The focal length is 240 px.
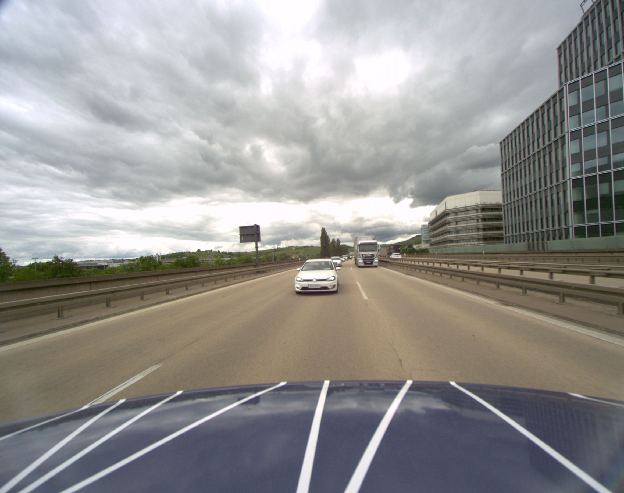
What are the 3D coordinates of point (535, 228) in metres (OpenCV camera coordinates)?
(49.08, -3.92, 50.73)

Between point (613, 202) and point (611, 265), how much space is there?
35.9 meters

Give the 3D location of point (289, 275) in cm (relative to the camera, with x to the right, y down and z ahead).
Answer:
(-193, 264, 2189)

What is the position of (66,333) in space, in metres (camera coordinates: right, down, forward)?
(-5.90, 2.13, 6.22)

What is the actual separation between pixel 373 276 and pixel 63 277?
10081cm

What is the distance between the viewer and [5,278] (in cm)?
6405

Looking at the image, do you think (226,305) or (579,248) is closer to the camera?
(226,305)

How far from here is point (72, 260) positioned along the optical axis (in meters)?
84.8

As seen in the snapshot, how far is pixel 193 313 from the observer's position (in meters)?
8.00

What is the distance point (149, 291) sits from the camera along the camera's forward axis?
9.48 m

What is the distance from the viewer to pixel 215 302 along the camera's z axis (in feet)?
32.6

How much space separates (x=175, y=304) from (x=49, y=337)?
3835mm

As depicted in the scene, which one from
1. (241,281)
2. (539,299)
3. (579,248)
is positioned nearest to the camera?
(539,299)

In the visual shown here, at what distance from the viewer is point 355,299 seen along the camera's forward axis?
30.2 ft

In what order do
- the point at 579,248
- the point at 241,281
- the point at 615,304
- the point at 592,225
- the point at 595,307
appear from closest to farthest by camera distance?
1. the point at 615,304
2. the point at 595,307
3. the point at 241,281
4. the point at 579,248
5. the point at 592,225

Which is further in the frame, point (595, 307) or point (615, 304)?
point (595, 307)

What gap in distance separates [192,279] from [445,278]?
1447 centimetres

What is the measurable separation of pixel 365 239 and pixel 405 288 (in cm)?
2058

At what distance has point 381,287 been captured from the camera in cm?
1222

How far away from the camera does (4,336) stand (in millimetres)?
5915

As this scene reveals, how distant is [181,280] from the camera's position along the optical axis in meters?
13.3

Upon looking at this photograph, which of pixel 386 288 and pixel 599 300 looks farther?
pixel 386 288

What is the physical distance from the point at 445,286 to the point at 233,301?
9574mm
